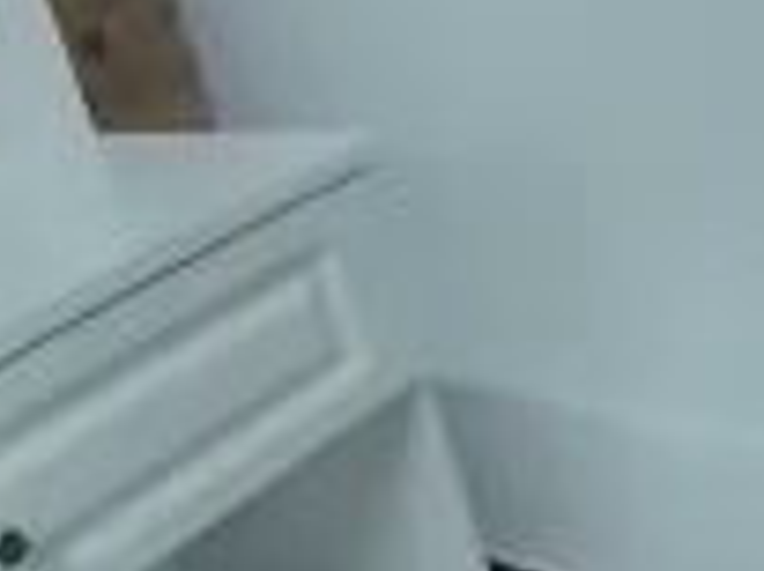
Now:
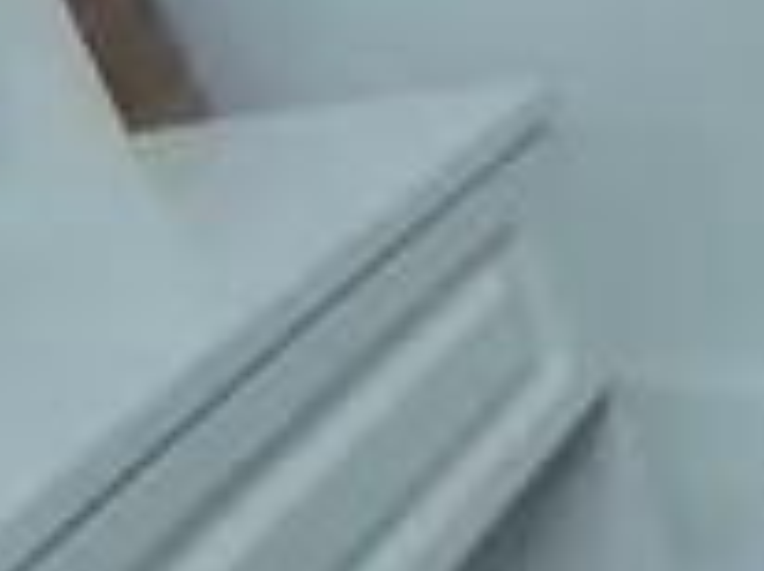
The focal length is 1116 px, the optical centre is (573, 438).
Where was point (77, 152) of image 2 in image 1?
[55, 142]
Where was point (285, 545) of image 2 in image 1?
[87, 455]
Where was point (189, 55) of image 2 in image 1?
[200, 63]
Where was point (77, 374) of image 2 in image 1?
out of view
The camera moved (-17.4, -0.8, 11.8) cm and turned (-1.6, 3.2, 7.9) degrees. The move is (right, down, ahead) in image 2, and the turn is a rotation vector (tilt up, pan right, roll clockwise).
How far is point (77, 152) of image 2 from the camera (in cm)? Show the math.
Same point in image 1: (55, 142)
Lens distortion: too large to triangulate
Depth ≈ 72.5 cm
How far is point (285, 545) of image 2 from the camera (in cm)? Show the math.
Same point in image 1: (87, 455)
Lens distortion: too large to triangulate
Depth ≈ 42.9 cm
